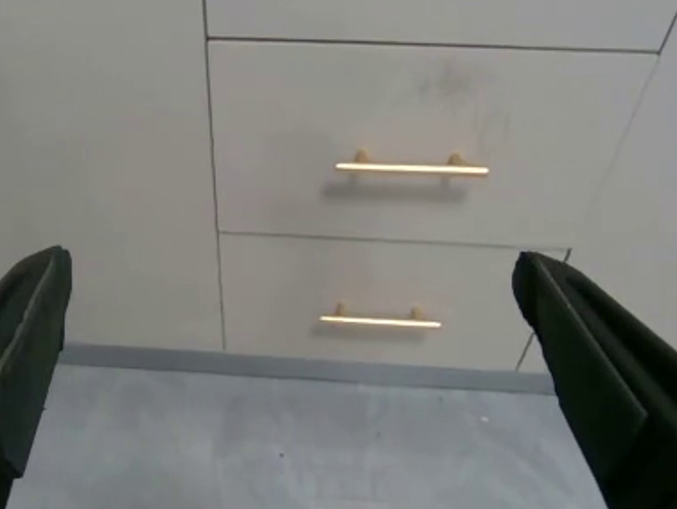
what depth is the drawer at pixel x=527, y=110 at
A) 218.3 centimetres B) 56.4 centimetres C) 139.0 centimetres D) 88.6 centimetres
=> B) 56.4 centimetres
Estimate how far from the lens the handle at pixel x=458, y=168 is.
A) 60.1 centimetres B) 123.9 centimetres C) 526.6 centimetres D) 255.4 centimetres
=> A) 60.1 centimetres
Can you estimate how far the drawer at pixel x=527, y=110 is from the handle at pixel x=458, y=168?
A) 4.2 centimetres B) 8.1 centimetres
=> B) 8.1 centimetres
